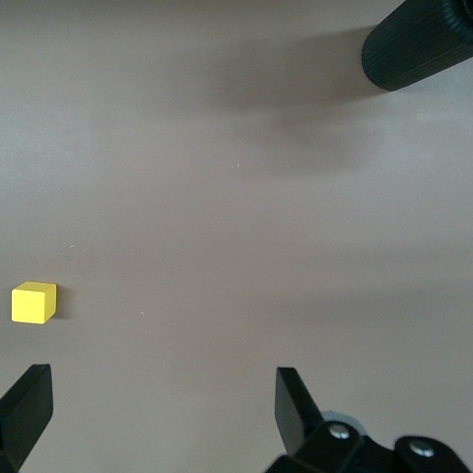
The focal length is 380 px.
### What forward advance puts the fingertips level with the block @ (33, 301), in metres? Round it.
Something like 0.38 metres.

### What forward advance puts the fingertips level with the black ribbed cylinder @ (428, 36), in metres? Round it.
Something like 0.25 metres.

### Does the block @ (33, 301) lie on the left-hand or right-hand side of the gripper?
The block @ (33, 301)? left.

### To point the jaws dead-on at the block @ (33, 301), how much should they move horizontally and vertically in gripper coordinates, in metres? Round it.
To line the gripper up with the block @ (33, 301) in its own frame, it should move 0.22 metres left and 0.08 metres down.

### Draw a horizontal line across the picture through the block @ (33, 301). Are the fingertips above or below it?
In the picture, the fingertips are below the block @ (33, 301).

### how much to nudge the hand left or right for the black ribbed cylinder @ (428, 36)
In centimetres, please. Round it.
For the black ribbed cylinder @ (428, 36): 26 centimetres right.

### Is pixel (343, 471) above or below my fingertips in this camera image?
In the camera image, pixel (343, 471) is below the fingertips.

